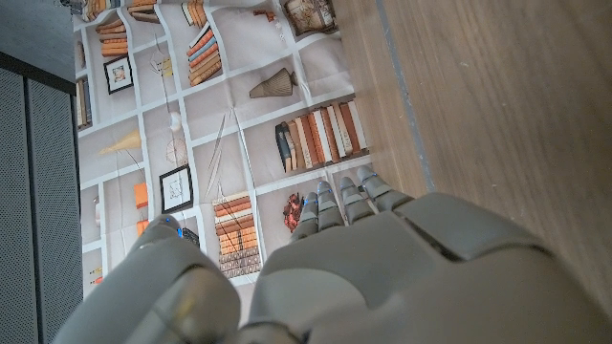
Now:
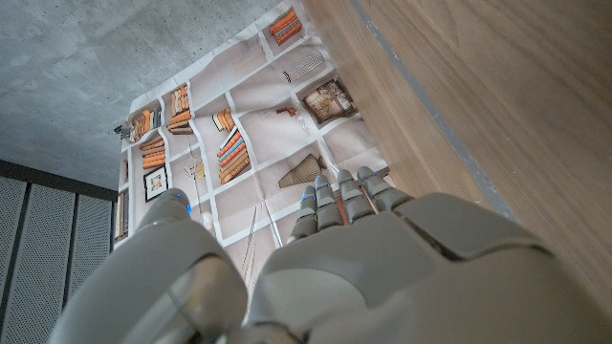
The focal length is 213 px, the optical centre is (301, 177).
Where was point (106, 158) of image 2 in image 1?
[55, 38]
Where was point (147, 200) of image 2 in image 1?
[110, 91]
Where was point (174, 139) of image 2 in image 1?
[137, 27]
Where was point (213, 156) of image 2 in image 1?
[183, 53]
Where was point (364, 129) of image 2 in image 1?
[341, 50]
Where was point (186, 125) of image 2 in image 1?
[151, 11]
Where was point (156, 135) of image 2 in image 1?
[115, 17]
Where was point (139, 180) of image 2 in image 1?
[98, 68]
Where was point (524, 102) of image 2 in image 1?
[433, 15]
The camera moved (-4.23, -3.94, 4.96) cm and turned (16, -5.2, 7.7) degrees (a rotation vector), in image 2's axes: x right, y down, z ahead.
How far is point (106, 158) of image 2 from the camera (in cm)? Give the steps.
Same point in image 1: (55, 38)
Lens distortion: small, but non-square pixels can throw off triangulation
Estimated depth ≈ 117.4 cm
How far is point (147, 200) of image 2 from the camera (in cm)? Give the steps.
Same point in image 1: (110, 91)
Lens distortion: small, but non-square pixels can throw off triangulation
Estimated depth ≈ 71.1 cm
